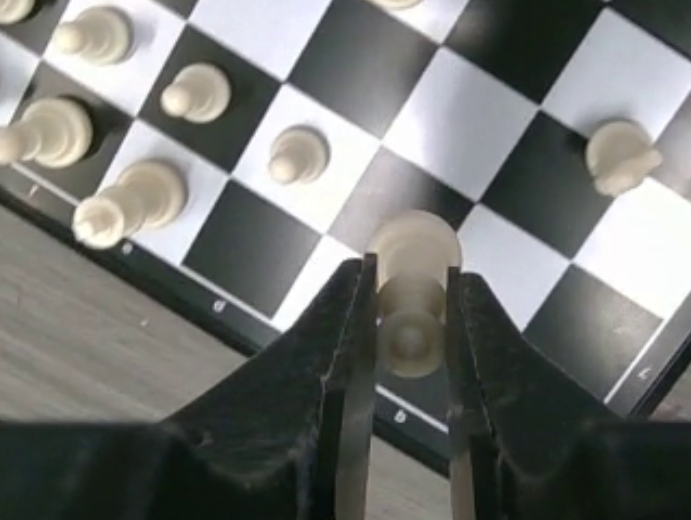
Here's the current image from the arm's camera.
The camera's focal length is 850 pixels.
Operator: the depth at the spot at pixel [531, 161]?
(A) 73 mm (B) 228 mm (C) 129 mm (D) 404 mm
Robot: B
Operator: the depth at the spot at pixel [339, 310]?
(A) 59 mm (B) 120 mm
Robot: B
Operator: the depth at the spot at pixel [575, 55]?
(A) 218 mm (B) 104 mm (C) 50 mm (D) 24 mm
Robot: A
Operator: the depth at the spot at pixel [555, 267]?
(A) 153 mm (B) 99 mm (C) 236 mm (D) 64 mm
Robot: C
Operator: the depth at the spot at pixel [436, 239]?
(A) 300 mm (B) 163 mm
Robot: B
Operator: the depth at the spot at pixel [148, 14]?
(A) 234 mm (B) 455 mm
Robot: A
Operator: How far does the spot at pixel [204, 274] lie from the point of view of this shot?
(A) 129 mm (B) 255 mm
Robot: B
